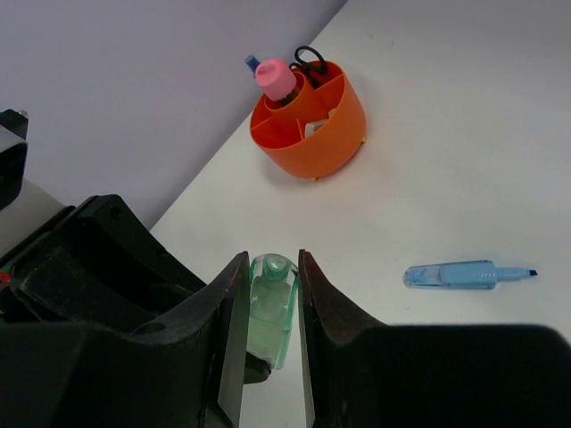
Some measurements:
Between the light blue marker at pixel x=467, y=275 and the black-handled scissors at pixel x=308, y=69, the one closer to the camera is the light blue marker.
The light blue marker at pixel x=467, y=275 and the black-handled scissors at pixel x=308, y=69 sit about 33 centimetres from each other.
